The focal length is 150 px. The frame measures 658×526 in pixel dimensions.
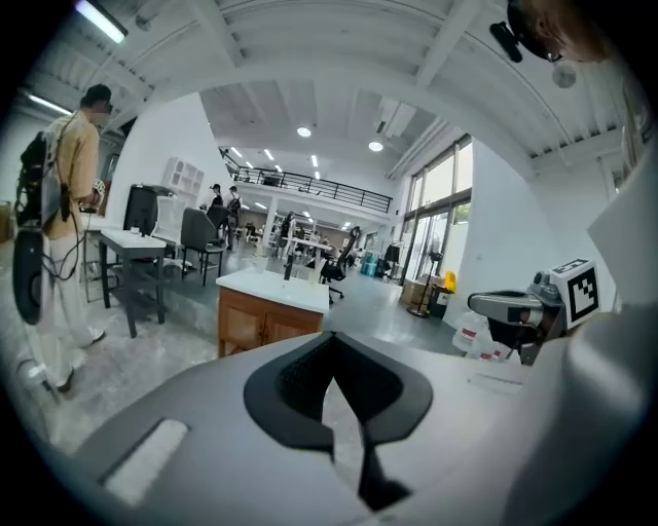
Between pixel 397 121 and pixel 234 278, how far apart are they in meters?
5.645

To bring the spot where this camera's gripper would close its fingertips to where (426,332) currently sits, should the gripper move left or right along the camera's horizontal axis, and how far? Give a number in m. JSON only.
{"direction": "right", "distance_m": 1.228}

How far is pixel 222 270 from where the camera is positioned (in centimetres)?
214.9

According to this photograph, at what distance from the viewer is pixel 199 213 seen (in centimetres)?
121.8

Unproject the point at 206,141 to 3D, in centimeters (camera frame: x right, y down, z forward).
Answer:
(-300.6, -289.1, 257.8)

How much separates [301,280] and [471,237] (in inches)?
113.83

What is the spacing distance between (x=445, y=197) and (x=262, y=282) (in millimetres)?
4382

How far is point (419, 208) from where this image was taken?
4447 millimetres

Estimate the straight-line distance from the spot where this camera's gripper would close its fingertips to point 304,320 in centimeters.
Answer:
68.7

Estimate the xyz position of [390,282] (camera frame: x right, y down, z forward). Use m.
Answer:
(1.977, 0.710, 4.975)

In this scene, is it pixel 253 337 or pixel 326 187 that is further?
pixel 326 187

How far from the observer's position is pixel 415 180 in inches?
204.58

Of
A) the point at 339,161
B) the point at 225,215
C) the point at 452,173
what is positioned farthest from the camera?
the point at 339,161

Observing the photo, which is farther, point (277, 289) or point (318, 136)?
point (318, 136)

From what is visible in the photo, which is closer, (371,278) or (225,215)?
(225,215)

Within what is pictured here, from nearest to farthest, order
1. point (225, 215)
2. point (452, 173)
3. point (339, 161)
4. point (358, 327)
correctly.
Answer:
point (358, 327), point (225, 215), point (452, 173), point (339, 161)

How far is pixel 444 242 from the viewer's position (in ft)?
10.456

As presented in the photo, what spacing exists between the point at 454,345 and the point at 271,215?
6640 mm

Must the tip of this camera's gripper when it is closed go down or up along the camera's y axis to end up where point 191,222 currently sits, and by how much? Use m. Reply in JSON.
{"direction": "up", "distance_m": 0.439}

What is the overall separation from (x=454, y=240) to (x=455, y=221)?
18.80 inches

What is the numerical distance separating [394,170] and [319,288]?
6435 millimetres

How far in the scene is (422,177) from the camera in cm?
471.7

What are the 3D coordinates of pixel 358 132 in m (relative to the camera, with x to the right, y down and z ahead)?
(1.041, -4.911, 4.877)

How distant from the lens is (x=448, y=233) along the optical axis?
10.257 feet

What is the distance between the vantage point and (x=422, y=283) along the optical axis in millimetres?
2901

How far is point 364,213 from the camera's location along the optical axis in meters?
6.132

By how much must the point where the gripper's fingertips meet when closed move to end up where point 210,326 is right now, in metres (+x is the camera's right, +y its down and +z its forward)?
(-1.109, 0.546, 1.041)
